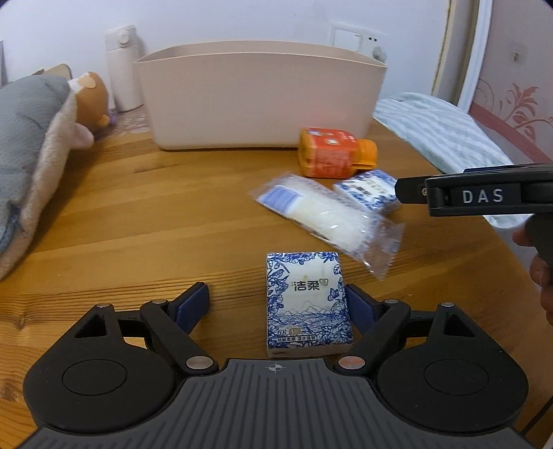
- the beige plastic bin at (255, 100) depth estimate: 25 centimetres.
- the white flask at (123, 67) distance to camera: 35 centimetres.
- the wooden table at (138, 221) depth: 21 centimetres.
